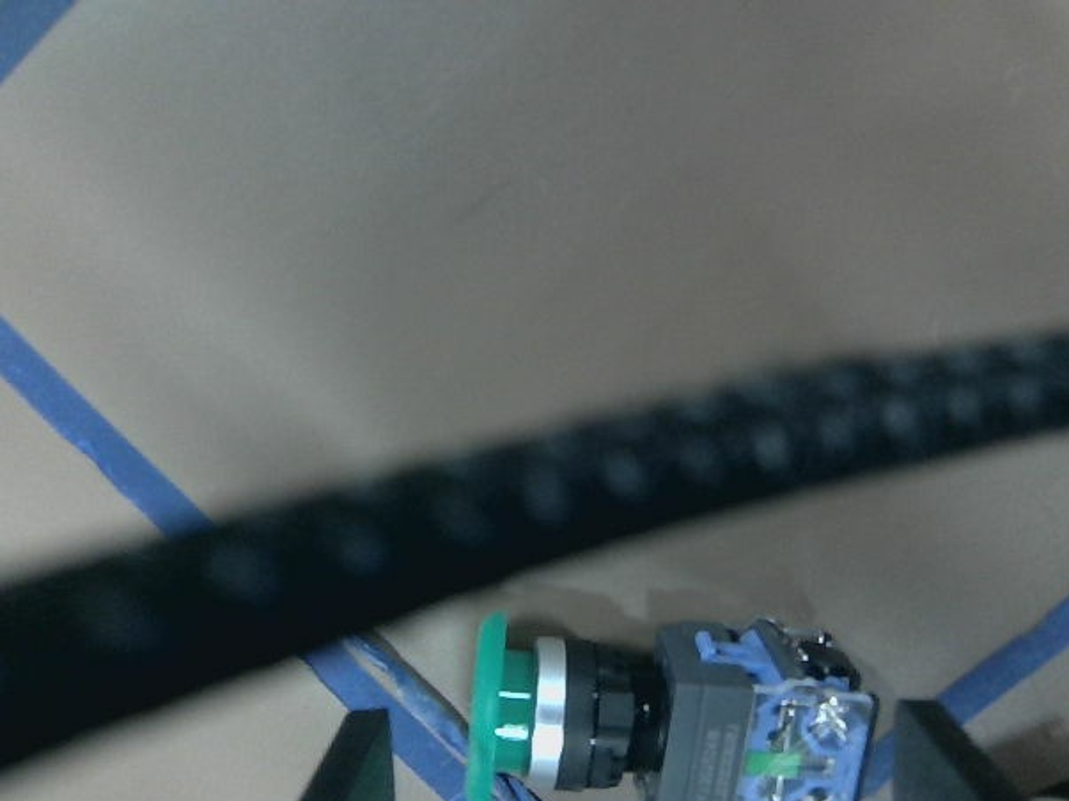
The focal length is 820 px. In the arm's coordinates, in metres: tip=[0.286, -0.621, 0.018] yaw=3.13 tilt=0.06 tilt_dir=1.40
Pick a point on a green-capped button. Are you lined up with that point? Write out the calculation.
Green-capped button: at (663, 746)
Where the gripper would land: (635, 716)
Gap right in the picture ≈ 0.005 m
Gap up in the picture ≈ -0.006 m
Picture right, in the arm's axes = (cos(yaw), sin(yaw)) = (cos(3.13), sin(3.13)) = (-1.000, 0.012)
Picture up, in the arm's axes = (-sin(yaw), cos(yaw)) = (-0.012, -1.000)
Move = gap right * picture right + gap up * picture up = 0.005 * (-1.000, 0.012) + (-0.006) * (-0.012, -1.000) = (-0.005, 0.006) m
New position = tip + move = (0.286, -0.621) + (-0.005, 0.006) = (0.281, -0.615) m
Length of the move = sqrt((-0.005)^2 + 0.006^2) = 0.008 m
Lined up (within 0.02 m)? 0.008 < 0.02, so yes
